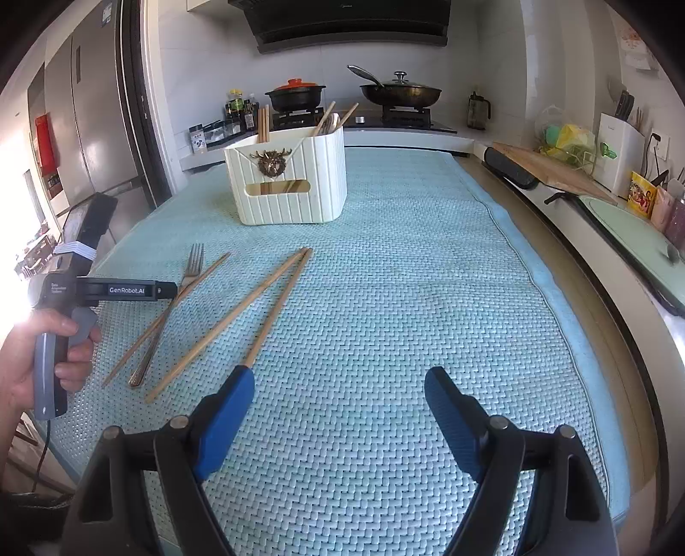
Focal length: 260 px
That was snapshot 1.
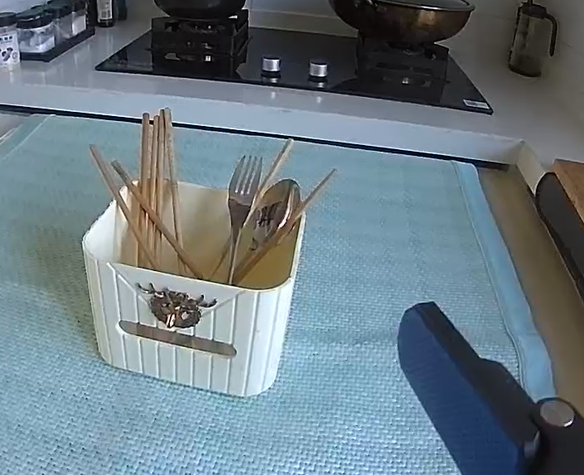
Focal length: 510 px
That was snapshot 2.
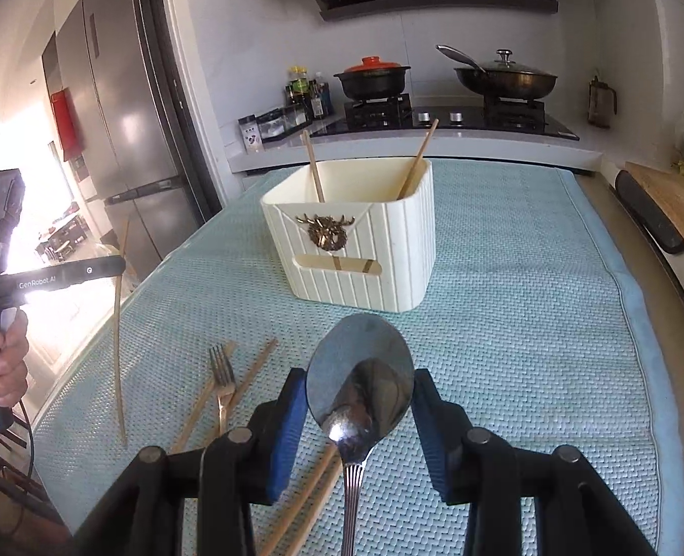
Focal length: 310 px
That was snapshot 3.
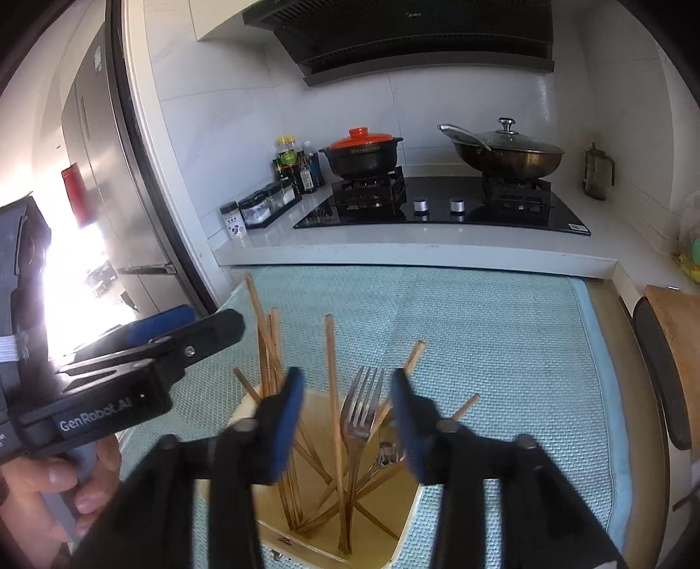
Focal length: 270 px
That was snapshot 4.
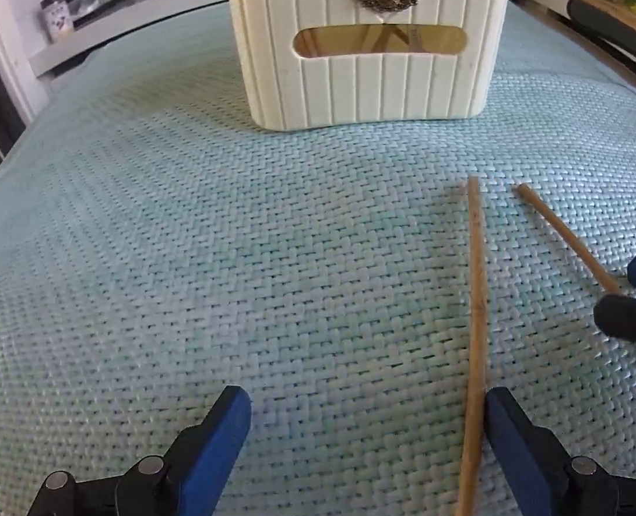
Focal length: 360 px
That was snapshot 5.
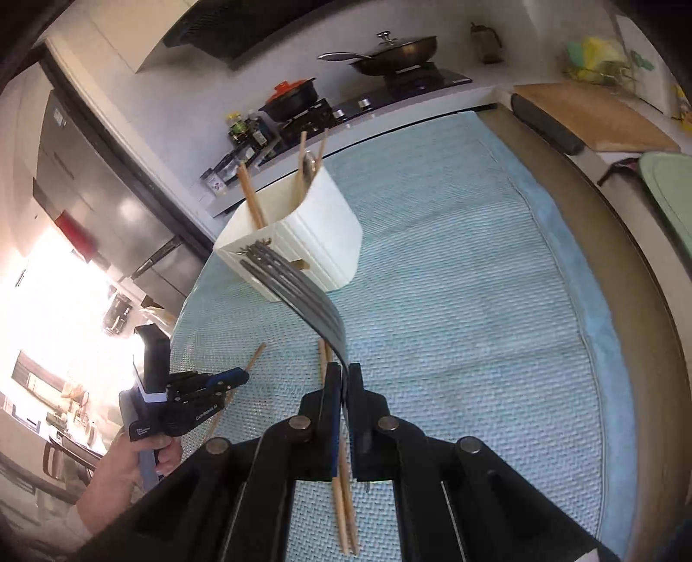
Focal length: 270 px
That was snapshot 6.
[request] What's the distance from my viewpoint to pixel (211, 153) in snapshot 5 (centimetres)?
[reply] roughly 22 centimeters
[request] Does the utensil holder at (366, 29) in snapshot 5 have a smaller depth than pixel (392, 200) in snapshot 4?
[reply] yes
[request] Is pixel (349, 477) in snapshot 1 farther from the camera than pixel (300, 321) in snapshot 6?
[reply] no
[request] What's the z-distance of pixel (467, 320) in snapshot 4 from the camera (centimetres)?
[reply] roughly 39 centimeters
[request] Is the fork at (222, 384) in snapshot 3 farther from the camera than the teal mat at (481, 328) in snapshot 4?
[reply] no
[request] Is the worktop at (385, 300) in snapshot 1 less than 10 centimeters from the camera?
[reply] no
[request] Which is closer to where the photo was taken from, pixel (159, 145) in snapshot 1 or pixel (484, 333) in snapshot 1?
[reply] pixel (484, 333) in snapshot 1
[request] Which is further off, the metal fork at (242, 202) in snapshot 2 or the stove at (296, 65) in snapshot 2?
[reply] the stove
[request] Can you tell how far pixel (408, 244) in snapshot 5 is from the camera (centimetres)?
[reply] roughly 15 centimeters
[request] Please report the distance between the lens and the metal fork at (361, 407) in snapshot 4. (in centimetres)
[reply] roughly 17 centimeters
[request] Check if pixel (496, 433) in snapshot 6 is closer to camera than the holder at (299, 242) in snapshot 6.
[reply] yes
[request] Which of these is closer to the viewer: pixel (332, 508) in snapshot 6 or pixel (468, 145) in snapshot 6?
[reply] pixel (332, 508) in snapshot 6
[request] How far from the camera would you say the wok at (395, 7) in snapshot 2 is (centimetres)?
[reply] roughly 85 centimeters
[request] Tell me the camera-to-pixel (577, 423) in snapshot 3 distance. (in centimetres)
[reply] roughly 18 centimeters
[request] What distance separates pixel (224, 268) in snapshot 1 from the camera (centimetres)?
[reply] roughly 30 centimeters
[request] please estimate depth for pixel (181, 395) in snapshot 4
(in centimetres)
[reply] roughly 39 centimeters
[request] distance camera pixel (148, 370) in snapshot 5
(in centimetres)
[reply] roughly 13 centimeters
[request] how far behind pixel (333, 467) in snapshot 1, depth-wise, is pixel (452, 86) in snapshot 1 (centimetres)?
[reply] roughly 75 centimeters
